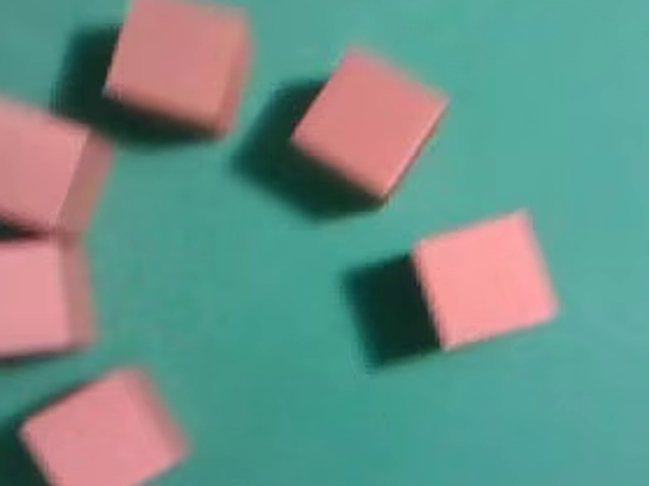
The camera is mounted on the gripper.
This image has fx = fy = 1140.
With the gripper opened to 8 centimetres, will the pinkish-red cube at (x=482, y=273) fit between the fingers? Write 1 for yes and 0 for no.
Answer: 1
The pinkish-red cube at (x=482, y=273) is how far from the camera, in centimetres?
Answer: Looks like 30.2 centimetres.
